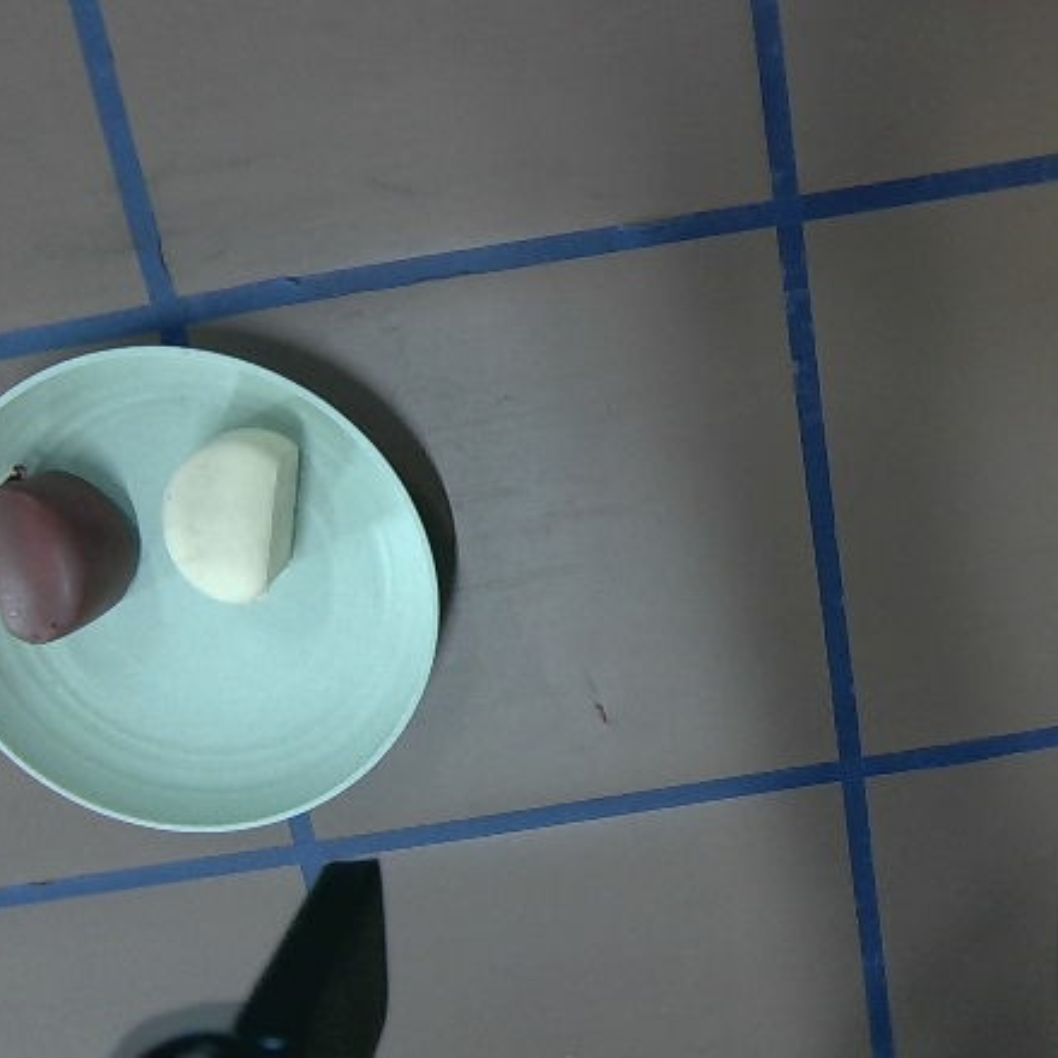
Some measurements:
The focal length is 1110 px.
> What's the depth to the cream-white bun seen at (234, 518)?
Around 0.405 meters.
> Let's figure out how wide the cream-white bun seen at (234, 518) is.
Around 0.046 meters.
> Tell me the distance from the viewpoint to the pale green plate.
Around 0.464 meters.
